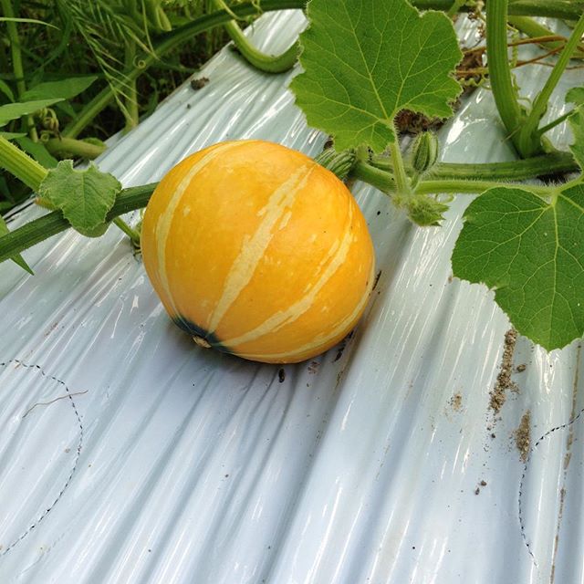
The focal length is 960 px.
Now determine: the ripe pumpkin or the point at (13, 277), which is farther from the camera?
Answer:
My answer is the point at (13, 277).
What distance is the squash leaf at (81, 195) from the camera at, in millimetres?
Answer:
679 millimeters, roughly.
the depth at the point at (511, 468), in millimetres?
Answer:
About 630 millimeters from the camera.
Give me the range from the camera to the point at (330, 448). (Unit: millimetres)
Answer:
It's 640 millimeters away.
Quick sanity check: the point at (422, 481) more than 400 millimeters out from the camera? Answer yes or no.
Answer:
yes
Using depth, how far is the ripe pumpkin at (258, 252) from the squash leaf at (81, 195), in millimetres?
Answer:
145 millimeters
